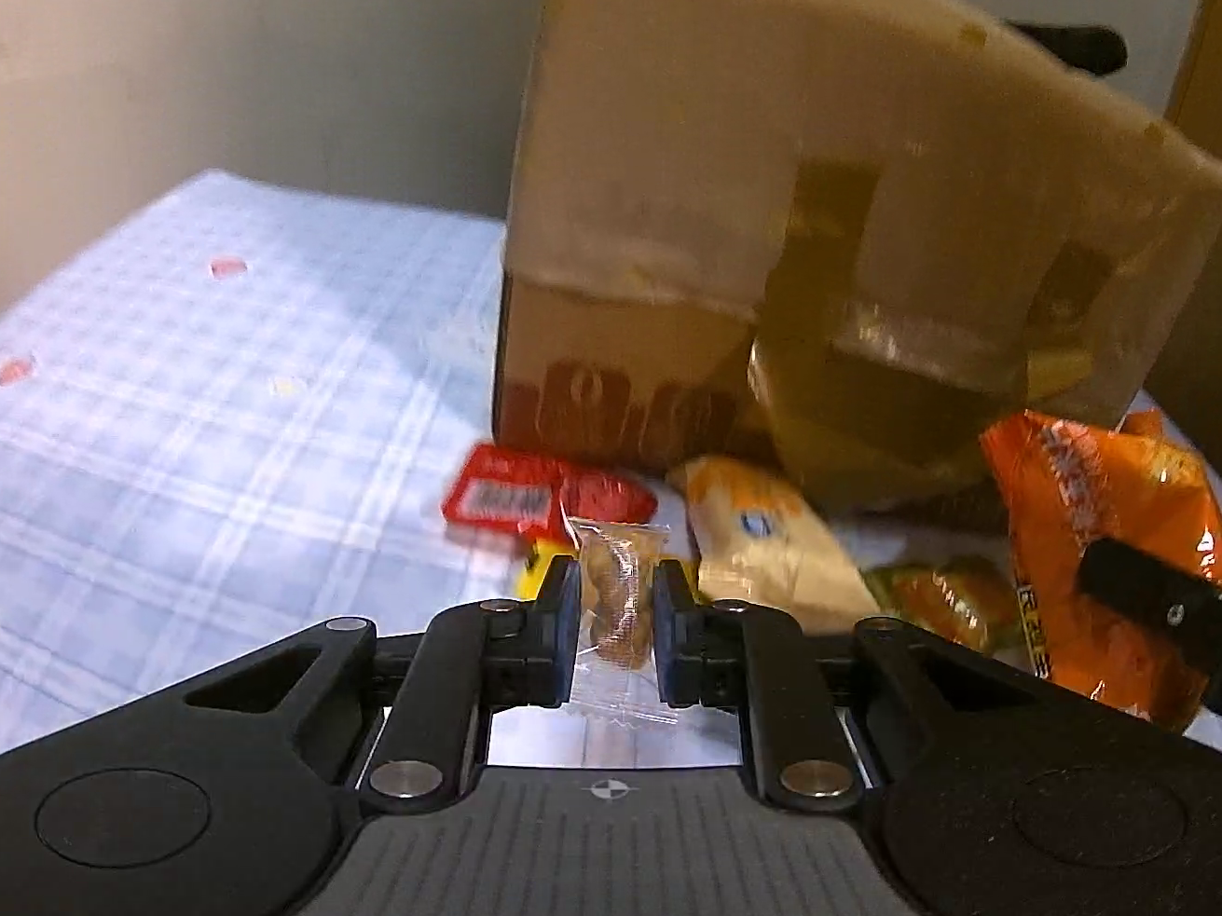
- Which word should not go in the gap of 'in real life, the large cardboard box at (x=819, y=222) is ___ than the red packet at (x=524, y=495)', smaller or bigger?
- Smaller.
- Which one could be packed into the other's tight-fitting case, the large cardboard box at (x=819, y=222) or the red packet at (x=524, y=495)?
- The red packet.
